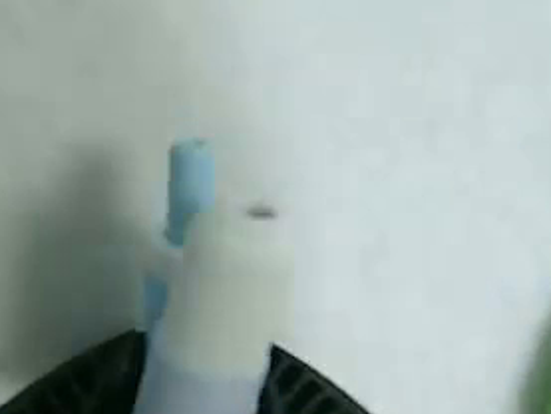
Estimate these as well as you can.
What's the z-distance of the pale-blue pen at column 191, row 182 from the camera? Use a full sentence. Relative to the camera, the pale-blue pen at column 191, row 182 sits at a depth of 12.7 cm.
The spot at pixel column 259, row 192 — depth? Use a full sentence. Along the camera's viewing axis, the spot at pixel column 259, row 192 is 14.7 cm out.
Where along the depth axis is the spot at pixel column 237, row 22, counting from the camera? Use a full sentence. The camera sees the spot at pixel column 237, row 22 at a depth of 14.1 cm.
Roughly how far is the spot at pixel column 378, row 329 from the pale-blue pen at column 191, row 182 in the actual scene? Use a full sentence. Going straight from the spot at pixel column 378, row 329 to the pale-blue pen at column 191, row 182 covers 4.9 cm.
